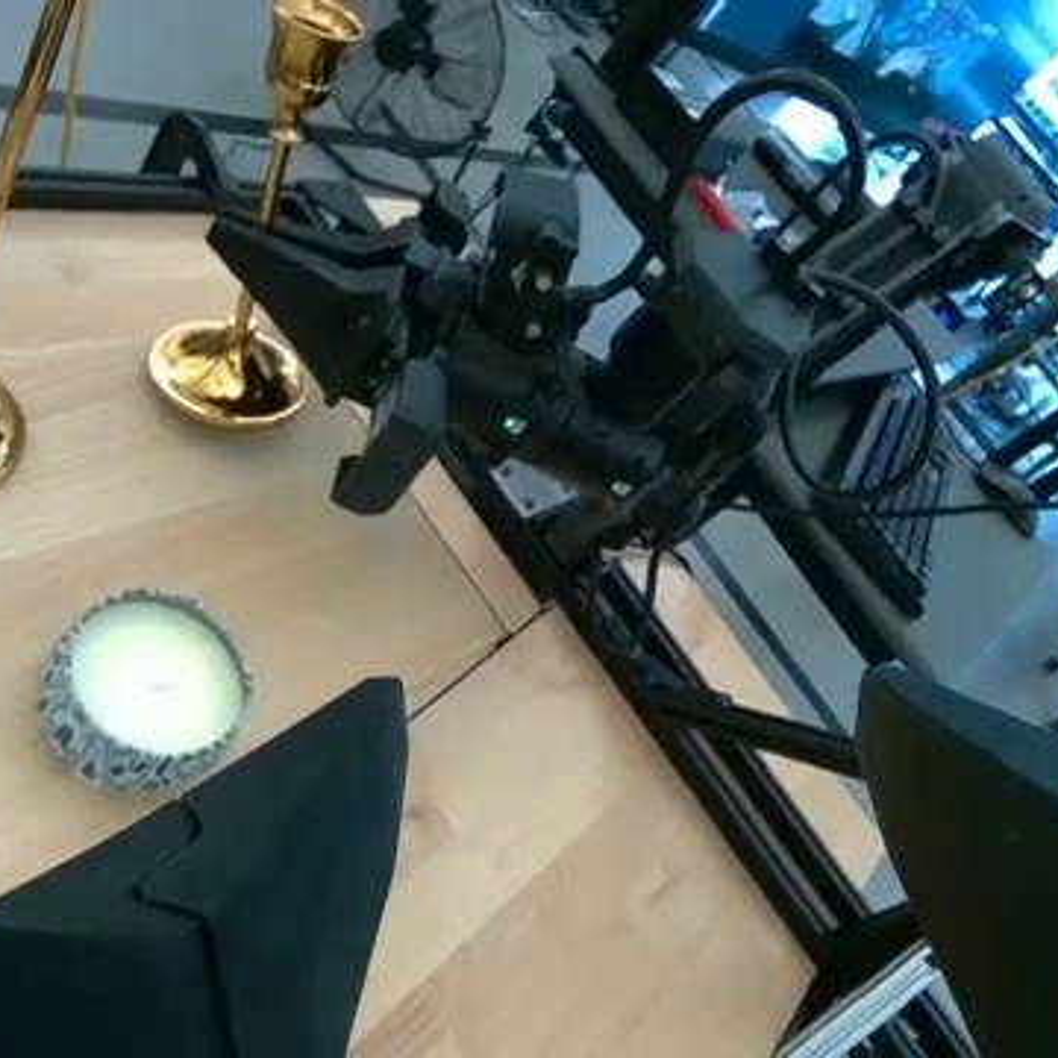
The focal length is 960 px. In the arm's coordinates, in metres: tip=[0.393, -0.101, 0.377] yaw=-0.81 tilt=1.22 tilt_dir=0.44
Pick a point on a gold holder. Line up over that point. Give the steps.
Gold holder: pixel (221, 368)
Going straight down, the gripper lands: below the image
Offset right in the image: about -0.008 m
Offset up in the image: about 0.276 m
Image right, in the arm's axes = (cos(yaw), sin(yaw)) = (cos(-0.81), sin(-0.81)) = (0.689, -0.724)
Image up, in the arm's axes = (-sin(yaw), cos(yaw)) = (0.724, 0.689)
Move = offset right * image right + offset up * image up = -0.008 * (0.689, -0.724) + 0.276 * (0.724, 0.689) = (0.194, 0.196) m
Goal = tip + move = (0.393, -0.101) + (0.194, 0.196) = (0.587, 0.095) m
Length of the move = sqrt(0.194^2 + 0.196^2) = 0.276 m
Lined up to begin with (within 0.02 m)? 0.276 >= 0.02, so no
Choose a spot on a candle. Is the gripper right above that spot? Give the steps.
Candle: pixel (142, 680)
Going straight down, the gripper lands: below the image
Offset right in the image: about -0.001 m
Offset up in the image: about 0.107 m
Image right, in the arm's axes = (cos(yaw), sin(yaw)) = (cos(-0.81), sin(-0.81)) = (0.689, -0.724)
Image up, in the arm's axes = (-sin(yaw), cos(yaw)) = (0.724, 0.689)
Move = offset right * image right + offset up * image up = -0.001 * (0.689, -0.724) + 0.107 * (0.724, 0.689) = (0.077, 0.074) m
Goal = tip + move = (0.393, -0.101) + (0.077, 0.074) = (0.470, -0.027) m
Length of the move = sqrt(0.077^2 + 0.074^2) = 0.107 m
Lined up (within 0.02 m)? 0.107 >= 0.02, so no
